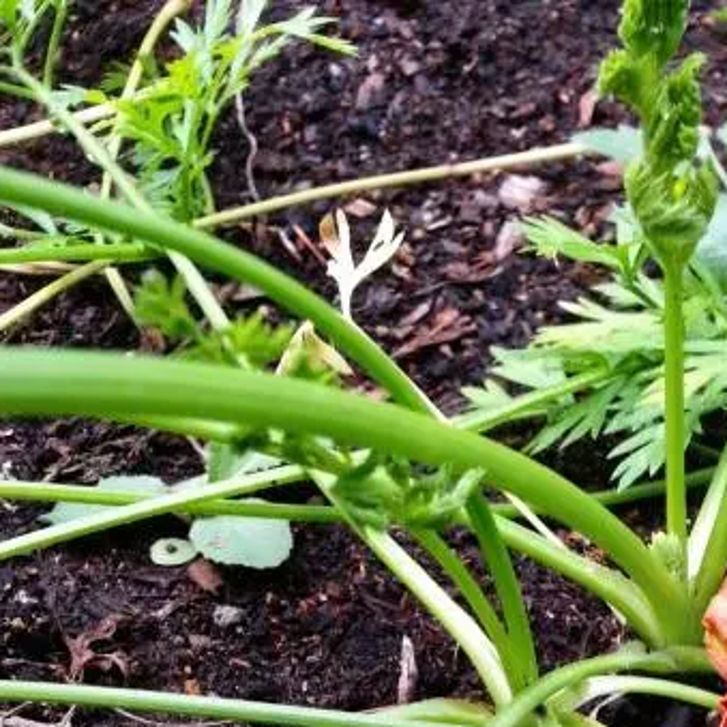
How far back from the lens is the point at (481, 65) in m? Format: JSON
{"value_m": 0.578}

Given the thin green stalk seen at (676, 410) and the point at (247, 397), return the one farther from the camera. Format: JSON
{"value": "thin green stalk seen at (676, 410)"}

distance from camera to the point at (342, 556) in m? Format: JSON
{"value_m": 0.467}

What distance separates the point at (95, 314) from the camera in m? Format: JSON
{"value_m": 0.520}

